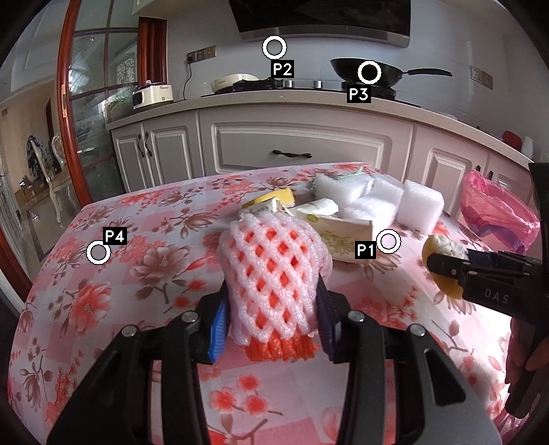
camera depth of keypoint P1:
26.1 cm
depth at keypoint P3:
55.2 cm
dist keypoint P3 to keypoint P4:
90.3 cm
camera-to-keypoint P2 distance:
87.4 cm
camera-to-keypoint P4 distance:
24.2 cm
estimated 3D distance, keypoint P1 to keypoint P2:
120.1 cm
